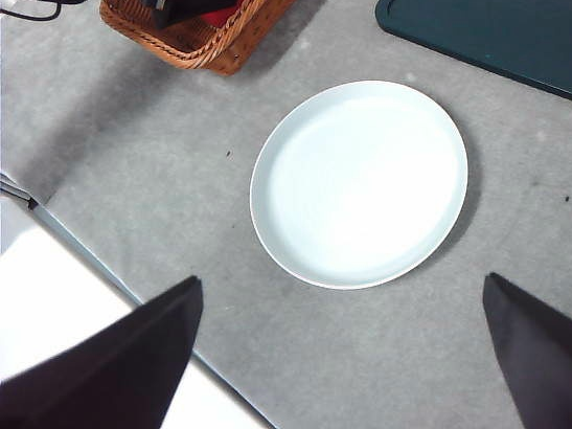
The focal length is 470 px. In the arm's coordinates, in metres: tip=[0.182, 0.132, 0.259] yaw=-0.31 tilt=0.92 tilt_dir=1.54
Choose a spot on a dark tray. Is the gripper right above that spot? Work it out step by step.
Dark tray: pixel (523, 16)
Where the gripper would land: (459, 382)
Error right in the picture: about 0.090 m
Error up in the picture: about 0.292 m
Picture right, in the arm's axes = (cos(yaw), sin(yaw)) = (cos(-0.31), sin(-0.31)) = (0.952, -0.305)
Picture up, in the arm's axes = (-sin(yaw), cos(yaw)) = (0.305, 0.952)
Move = error right * picture right + error up * picture up = 0.090 * (0.952, -0.305) + 0.292 * (0.305, 0.952) = (0.175, 0.251) m
Goal = tip + move = (0.182, 0.132) + (0.175, 0.251) = (0.357, 0.383) m
Distance to move = sqrt(0.175^2 + 0.251^2) = 0.306 m
Lined up (within 0.02 m)? 0.306 >= 0.02, so no
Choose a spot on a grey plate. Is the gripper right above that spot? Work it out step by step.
Grey plate: pixel (359, 183)
Where the gripper would land: (459, 382)
Error right in the picture: about -0.064 m
Error up in the picture: about 0.154 m
Picture right, in the arm's axes = (cos(yaw), sin(yaw)) = (cos(-0.31), sin(-0.31)) = (0.952, -0.305)
Picture up, in the arm's axes = (-sin(yaw), cos(yaw)) = (0.305, 0.952)
Move = error right * picture right + error up * picture up = -0.064 * (0.952, -0.305) + 0.154 * (0.305, 0.952) = (-0.014, 0.166) m
Goal = tip + move = (0.182, 0.132) + (-0.014, 0.166) = (0.168, 0.298) m
Distance to move = sqrt((-0.014)^2 + 0.166^2) = 0.167 m
Lined up (within 0.02 m)? 0.167 >= 0.02, so no
